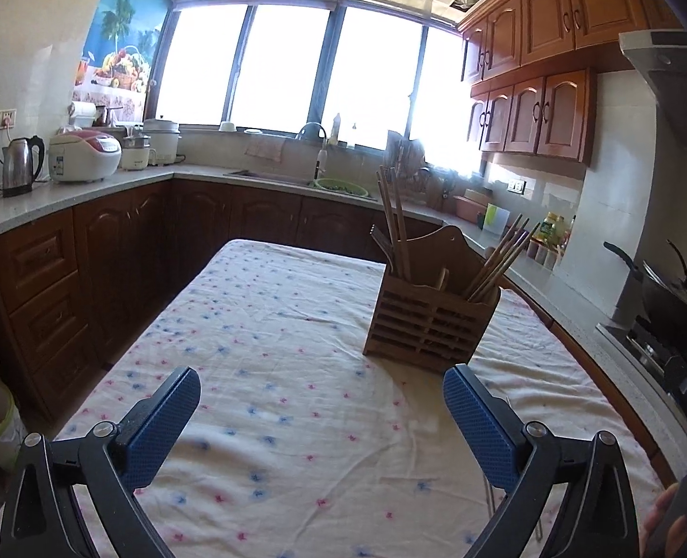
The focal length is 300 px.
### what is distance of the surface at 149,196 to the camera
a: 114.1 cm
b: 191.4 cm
a

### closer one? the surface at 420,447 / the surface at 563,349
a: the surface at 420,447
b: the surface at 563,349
a

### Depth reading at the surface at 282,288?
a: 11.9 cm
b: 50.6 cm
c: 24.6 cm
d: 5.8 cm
b

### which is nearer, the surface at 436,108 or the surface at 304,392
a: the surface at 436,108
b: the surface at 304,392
b

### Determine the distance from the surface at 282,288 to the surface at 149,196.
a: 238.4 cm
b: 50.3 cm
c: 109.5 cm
c

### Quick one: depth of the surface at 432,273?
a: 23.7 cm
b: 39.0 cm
b

